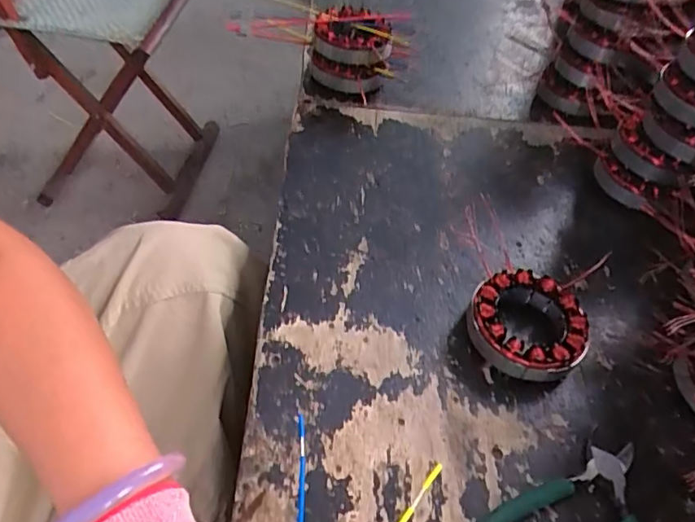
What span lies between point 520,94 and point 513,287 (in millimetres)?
337

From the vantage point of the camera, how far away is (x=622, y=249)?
1.622 feet

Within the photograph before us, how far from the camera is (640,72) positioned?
1.775ft

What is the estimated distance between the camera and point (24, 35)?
1.056 m

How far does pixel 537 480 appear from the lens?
14.11 inches

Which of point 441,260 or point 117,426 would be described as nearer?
point 117,426

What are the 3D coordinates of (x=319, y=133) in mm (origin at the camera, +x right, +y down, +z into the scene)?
(-29, -132, 569)

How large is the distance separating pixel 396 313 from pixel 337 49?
32.2 cm

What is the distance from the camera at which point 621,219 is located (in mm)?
522

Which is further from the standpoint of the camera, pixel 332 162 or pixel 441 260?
pixel 332 162

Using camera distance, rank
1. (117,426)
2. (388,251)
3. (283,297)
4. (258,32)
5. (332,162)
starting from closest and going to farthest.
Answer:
(117,426)
(283,297)
(388,251)
(332,162)
(258,32)

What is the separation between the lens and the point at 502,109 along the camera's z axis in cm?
64.0

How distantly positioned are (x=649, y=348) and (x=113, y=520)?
0.388 metres

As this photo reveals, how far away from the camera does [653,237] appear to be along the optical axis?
0.498 meters

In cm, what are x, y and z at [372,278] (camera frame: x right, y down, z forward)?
(2.1, 1.5, 45.8)

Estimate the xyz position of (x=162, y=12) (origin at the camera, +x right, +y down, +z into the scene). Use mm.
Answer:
(-405, -543, 1202)

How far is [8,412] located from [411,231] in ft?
1.076

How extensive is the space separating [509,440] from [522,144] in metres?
0.335

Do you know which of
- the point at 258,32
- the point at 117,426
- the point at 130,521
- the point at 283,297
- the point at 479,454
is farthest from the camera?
the point at 258,32

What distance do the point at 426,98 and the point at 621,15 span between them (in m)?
0.216

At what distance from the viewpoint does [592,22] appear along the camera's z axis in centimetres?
56.7

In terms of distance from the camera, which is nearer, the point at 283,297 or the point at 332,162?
the point at 283,297

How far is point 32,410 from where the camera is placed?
0.273 meters
